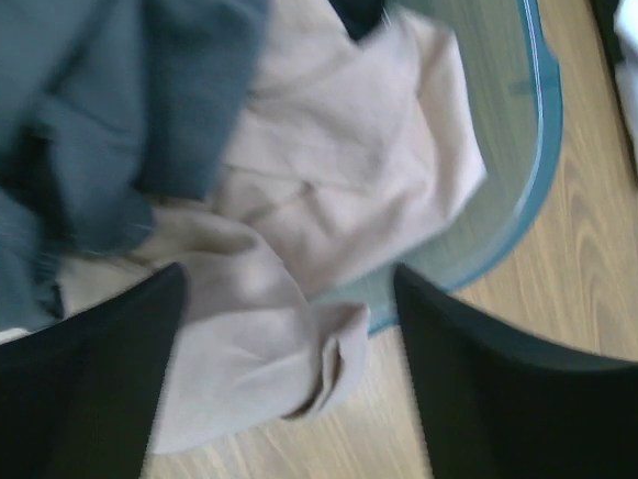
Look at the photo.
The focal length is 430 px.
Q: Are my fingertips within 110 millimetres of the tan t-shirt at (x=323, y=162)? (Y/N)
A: Y
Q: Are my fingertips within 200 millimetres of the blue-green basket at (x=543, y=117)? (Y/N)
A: Y
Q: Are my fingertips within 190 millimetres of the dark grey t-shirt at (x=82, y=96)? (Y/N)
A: Y
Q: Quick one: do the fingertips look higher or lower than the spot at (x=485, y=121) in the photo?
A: lower
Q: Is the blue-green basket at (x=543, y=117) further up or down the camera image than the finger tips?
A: up
